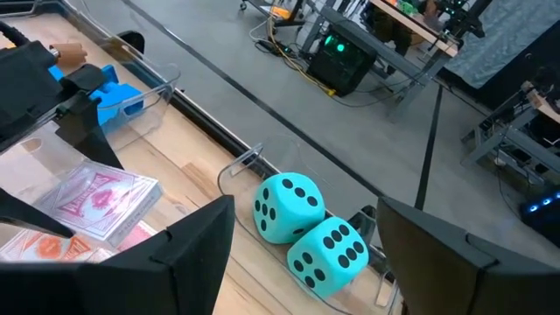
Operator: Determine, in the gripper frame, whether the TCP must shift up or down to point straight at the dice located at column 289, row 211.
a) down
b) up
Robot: a
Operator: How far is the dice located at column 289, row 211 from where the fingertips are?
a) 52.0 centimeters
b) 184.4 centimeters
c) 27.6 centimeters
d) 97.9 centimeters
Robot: c
